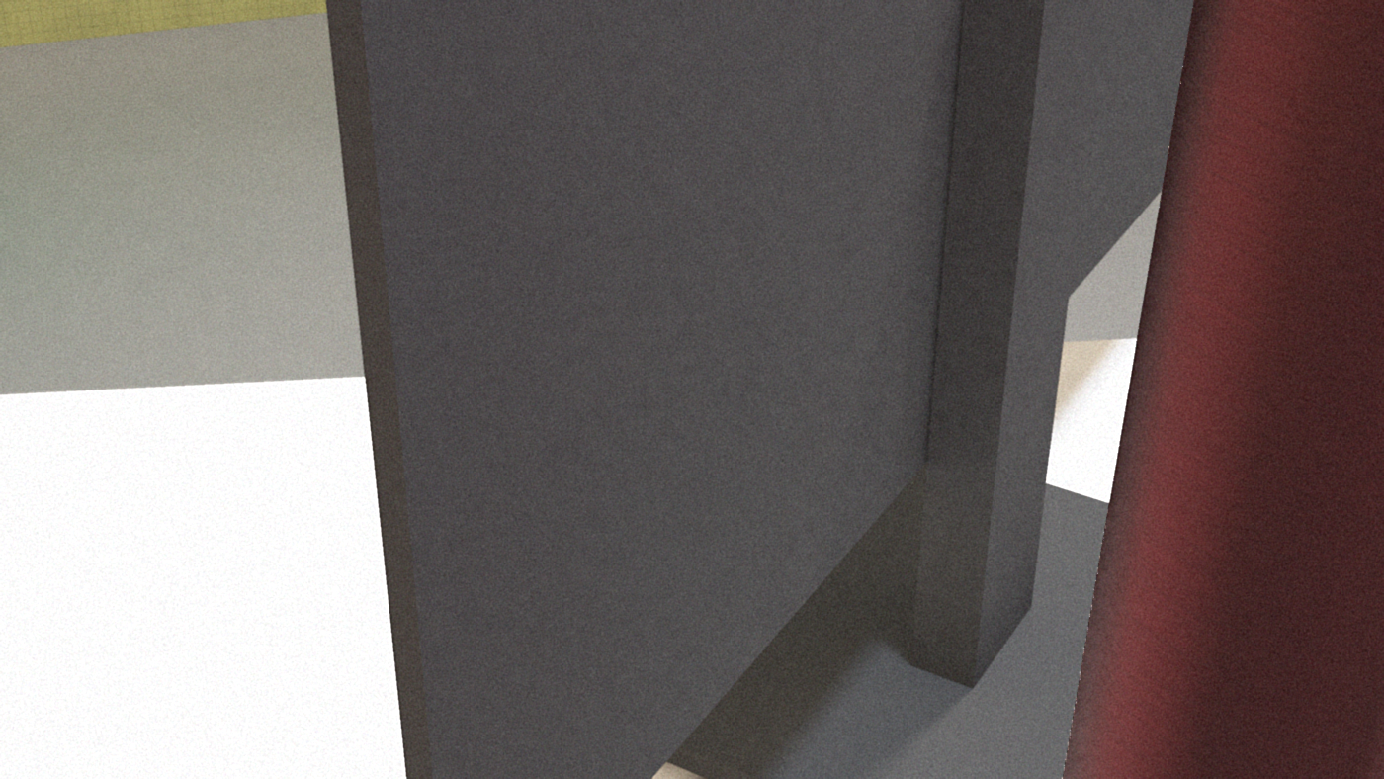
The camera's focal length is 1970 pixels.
1. Which one's nearer, pixel (1299, 753) or pixel (334, 191)?
pixel (1299, 753)
2. i need the depth for pixel (1348, 7)
Report lengths in centimetres.
around 18 cm
3. Please verify whether the lens is less than 30 cm from pixel (833, 774). Write 1 for yes and 0 for no.
0
4. Range to pixel (848, 487)? Report lengths in centimetres.
around 62 cm
